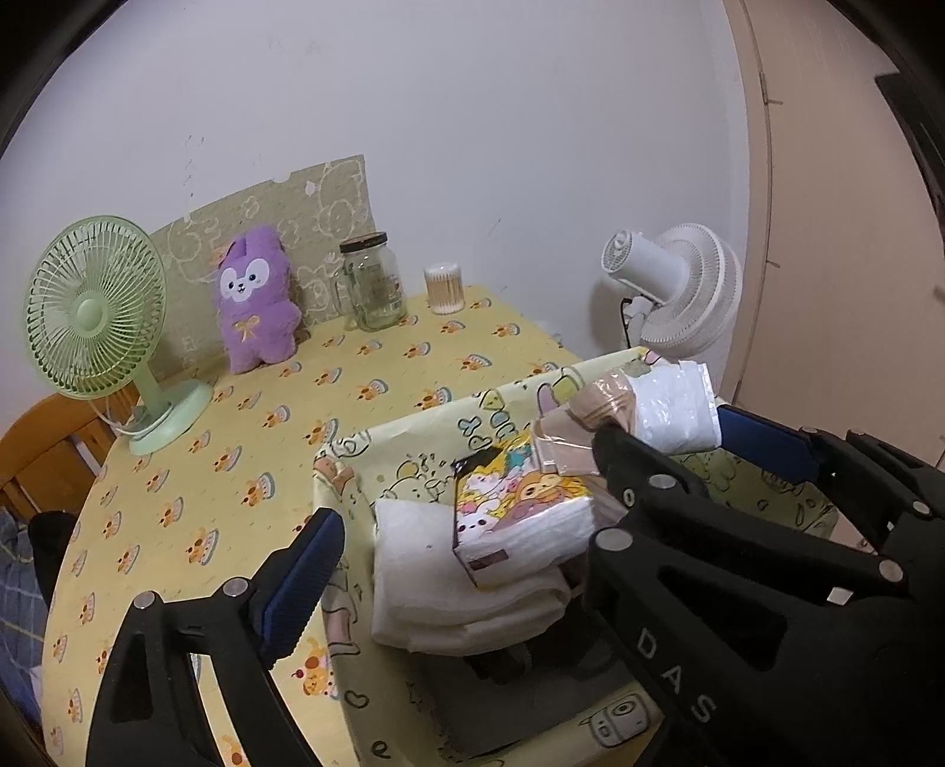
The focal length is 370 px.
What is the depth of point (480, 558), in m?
0.119
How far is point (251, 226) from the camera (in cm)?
46.2
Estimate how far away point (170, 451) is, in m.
0.347
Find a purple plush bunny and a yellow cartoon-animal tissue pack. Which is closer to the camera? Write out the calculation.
Purple plush bunny: pixel (260, 318), depth ≈ 45.6 cm
Yellow cartoon-animal tissue pack: pixel (523, 520), depth ≈ 12.0 cm
Depths: 12.0 < 45.6
Answer: yellow cartoon-animal tissue pack
